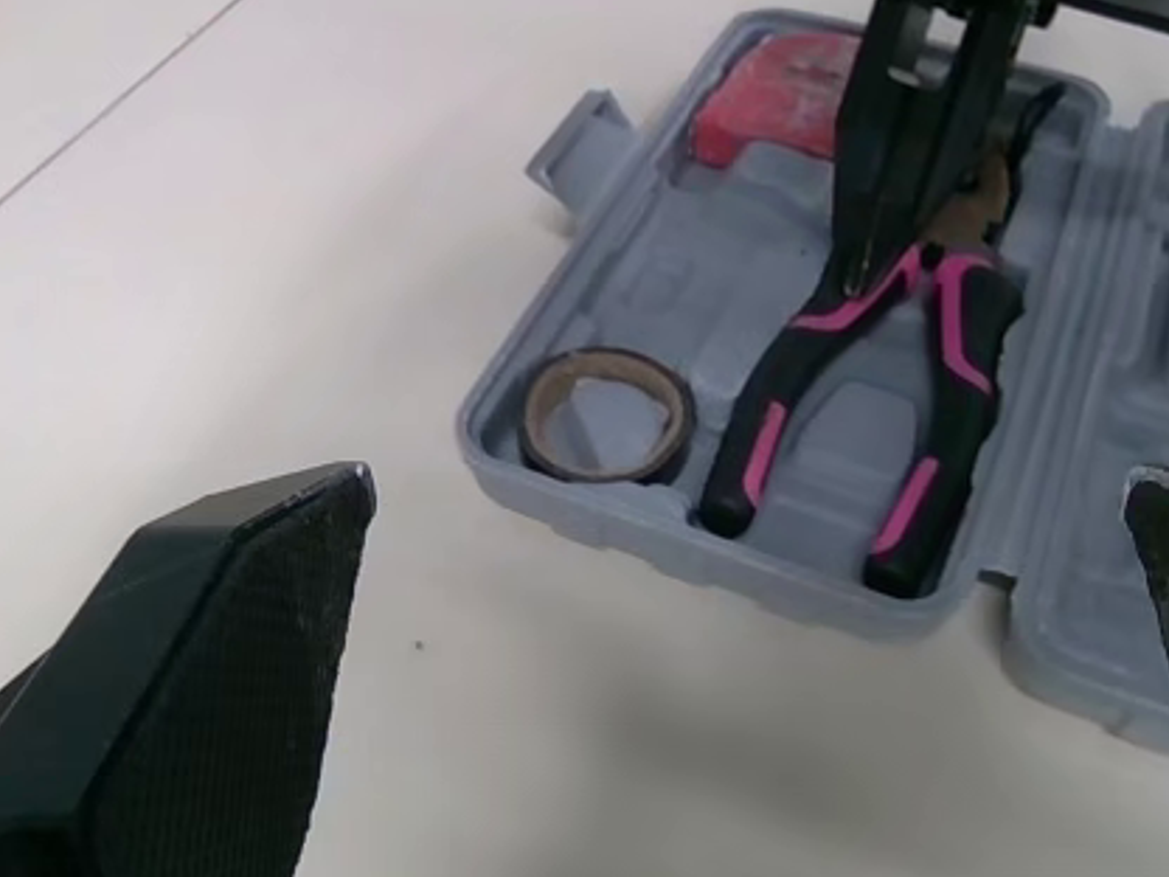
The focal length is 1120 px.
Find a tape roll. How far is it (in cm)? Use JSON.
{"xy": [599, 361], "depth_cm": 27.3}
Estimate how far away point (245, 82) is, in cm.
37.2
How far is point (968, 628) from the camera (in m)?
0.239
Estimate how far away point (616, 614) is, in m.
0.244
